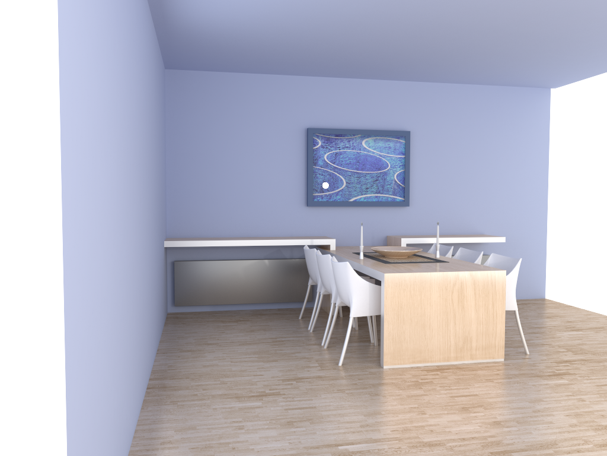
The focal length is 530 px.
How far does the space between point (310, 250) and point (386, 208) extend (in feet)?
5.07

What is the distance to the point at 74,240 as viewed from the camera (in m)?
1.52

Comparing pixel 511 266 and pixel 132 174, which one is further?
pixel 511 266

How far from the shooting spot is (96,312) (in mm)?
1834

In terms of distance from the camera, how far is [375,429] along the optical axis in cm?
290

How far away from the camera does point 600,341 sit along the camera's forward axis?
4752mm

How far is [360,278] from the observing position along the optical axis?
4.05 metres

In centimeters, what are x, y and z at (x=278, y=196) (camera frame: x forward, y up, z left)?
(609, 37, 29)

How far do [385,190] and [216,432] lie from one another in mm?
4019

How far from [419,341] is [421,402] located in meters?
0.76

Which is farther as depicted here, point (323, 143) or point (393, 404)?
point (323, 143)

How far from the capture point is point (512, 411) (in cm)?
315

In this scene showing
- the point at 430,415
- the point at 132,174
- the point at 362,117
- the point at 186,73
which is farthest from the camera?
the point at 362,117

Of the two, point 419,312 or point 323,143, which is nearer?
point 419,312

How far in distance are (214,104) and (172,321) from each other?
243 centimetres

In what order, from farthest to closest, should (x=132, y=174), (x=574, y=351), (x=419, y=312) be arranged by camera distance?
(x=574, y=351), (x=419, y=312), (x=132, y=174)

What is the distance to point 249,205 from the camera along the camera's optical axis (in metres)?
6.03

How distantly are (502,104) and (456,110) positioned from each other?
635 mm

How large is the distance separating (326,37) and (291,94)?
148 cm

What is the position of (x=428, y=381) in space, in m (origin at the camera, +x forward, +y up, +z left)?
(3.67, -1.07, -0.87)

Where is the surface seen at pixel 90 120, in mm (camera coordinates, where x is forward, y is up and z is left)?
(1748, 356, 708)

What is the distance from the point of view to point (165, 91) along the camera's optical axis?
5.76 metres

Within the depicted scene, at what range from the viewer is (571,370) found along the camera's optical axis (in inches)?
155
